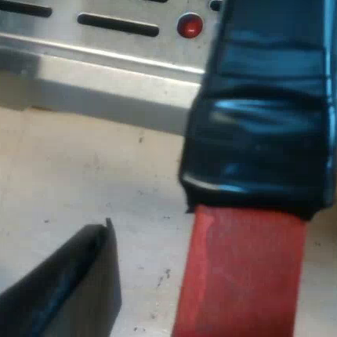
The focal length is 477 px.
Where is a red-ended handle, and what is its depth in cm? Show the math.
Location: (243, 274)
Endpoints: (185, 269), (298, 283)
Apparent size = √((298 - 185)² + (283 - 269)²) = 114 px
True size ≈ 2.0 cm
Depth = focal length · true size / apparent size = 477 · 2.0 / 114 = 8.4 cm
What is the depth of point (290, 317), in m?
0.080
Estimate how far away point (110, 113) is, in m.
0.220
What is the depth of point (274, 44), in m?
0.085
